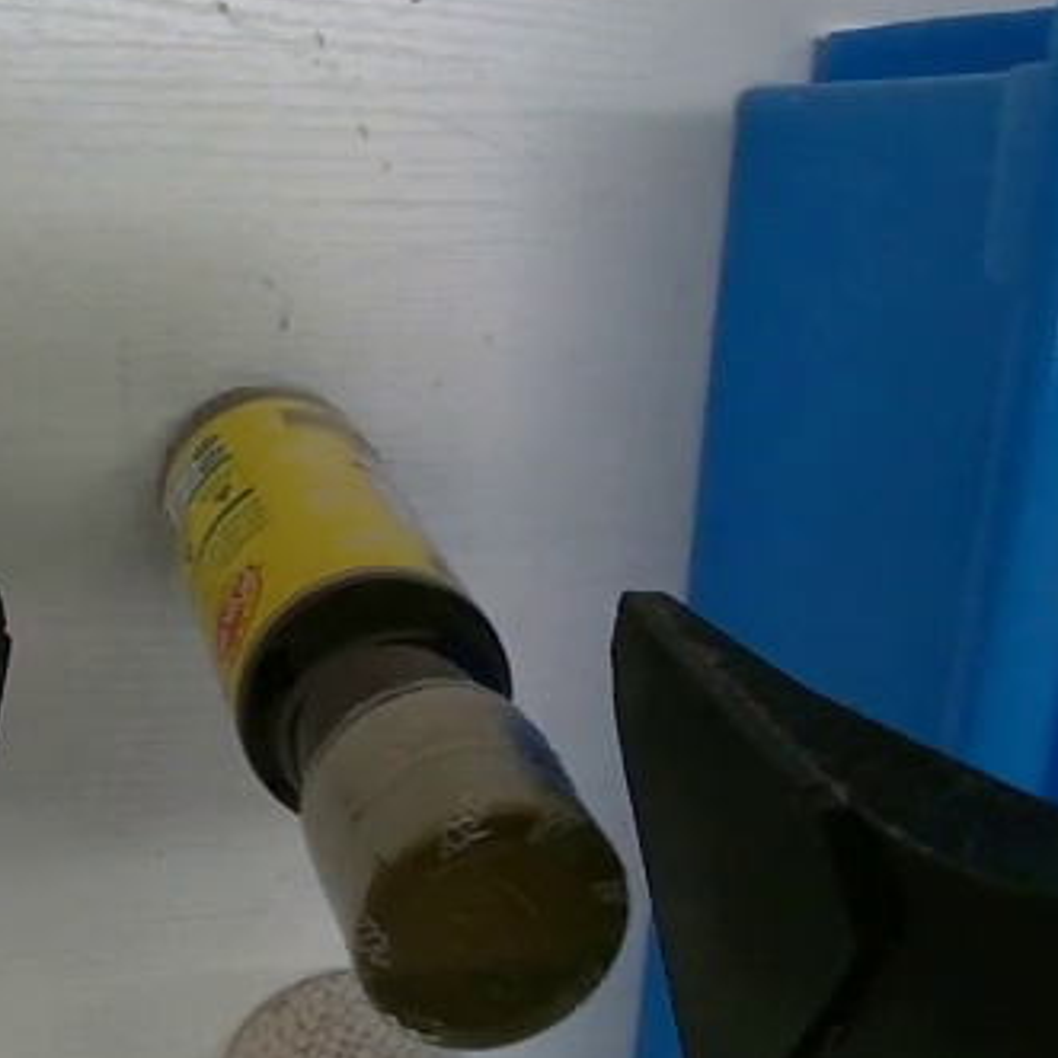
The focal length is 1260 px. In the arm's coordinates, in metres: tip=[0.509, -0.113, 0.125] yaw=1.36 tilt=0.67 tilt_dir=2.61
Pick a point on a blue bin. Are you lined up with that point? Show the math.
Blue bin: pixel (998, 519)
Where the gripper would land if lowered vertically: (260, 546)
Gap right in the picture ≈ 0.099 m
Gap up in the picture ≈ 0.004 m
Picture right, in the arm's axes = (cos(yaw), sin(yaw)) = (cos(1.36), sin(1.36)) = (0.209, 0.978)
Picture up, in the arm's axes = (-sin(yaw), cos(yaw)) = (-0.978, 0.209)
Move = gap right × picture right + gap up × picture up = 0.099 × (0.209, 0.978) + 0.004 × (-0.978, 0.209) = (0.017, 0.098) m
New position = tip + move = (0.509, -0.113) + (0.017, 0.098) = (0.526, -0.015) m
Length of the move = √(0.017² + 0.098²) = 0.099 m
Lined up (within 0.02 m)? 0.099 ≥ 0.02, so no
